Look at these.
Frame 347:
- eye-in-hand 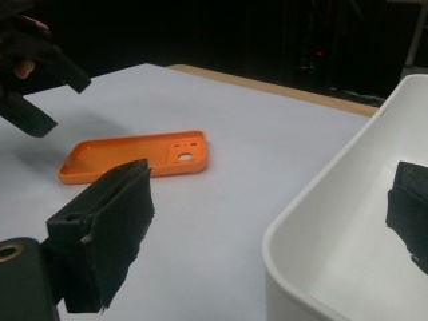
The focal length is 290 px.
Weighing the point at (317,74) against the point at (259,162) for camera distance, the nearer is the point at (259,162).
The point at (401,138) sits 28.3 centimeters from the camera.
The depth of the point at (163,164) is 32.4 centimeters.
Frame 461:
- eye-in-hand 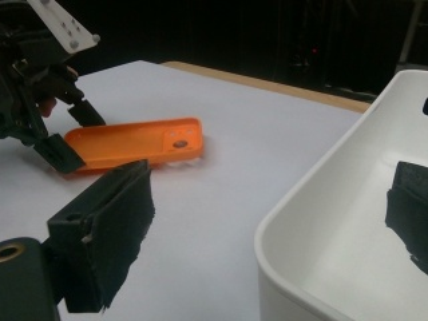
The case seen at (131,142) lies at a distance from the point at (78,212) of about 28.4 centimeters.
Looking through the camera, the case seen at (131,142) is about 34.1 centimeters away.
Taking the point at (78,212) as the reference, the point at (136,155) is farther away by 23.9 centimeters.
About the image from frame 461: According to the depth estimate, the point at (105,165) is 30.2 centimeters from the camera.
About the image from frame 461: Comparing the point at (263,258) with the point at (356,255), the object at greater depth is the point at (356,255).
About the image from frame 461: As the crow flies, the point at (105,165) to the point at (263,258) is 24.3 centimeters.
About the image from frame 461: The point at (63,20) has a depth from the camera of 25.8 centimeters.
